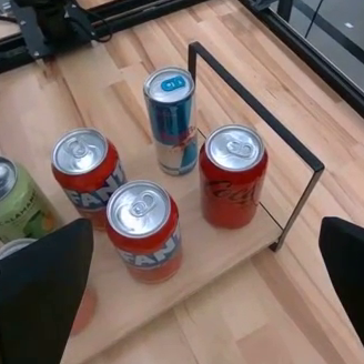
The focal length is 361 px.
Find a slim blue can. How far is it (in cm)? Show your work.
Location: (171, 117)
Opposite edges: (150, 122), (193, 119)
Size in the image = sqrt((193 - 150)^2 + (122 - 119)^2) = 43 px
Actual size: about 4.7 cm
Distance = focal length * actual size / size in the image = 361 * 4.7 / 43 = 39.5 cm
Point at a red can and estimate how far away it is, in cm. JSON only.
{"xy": [234, 178], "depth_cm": 32.6}
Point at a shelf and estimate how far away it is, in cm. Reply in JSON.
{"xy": [207, 265], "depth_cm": 39.8}
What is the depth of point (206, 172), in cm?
34.4
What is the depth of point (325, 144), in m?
0.535
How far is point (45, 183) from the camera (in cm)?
52.1
